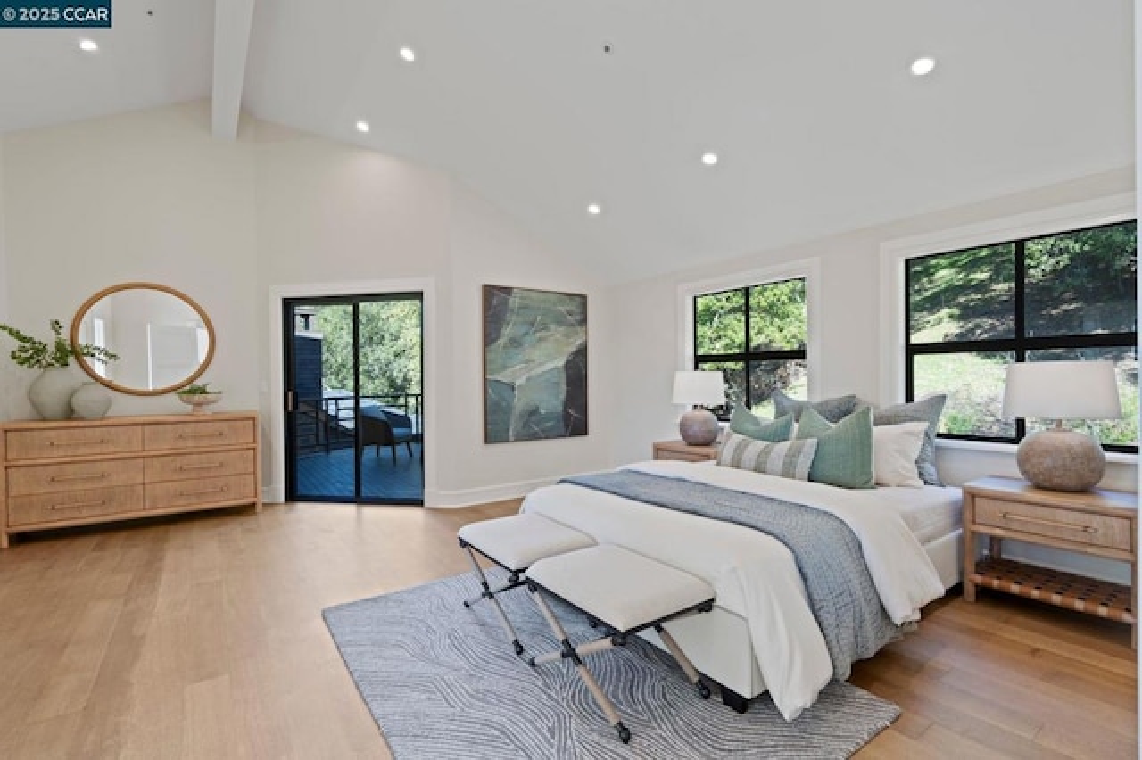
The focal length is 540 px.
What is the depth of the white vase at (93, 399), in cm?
422.3
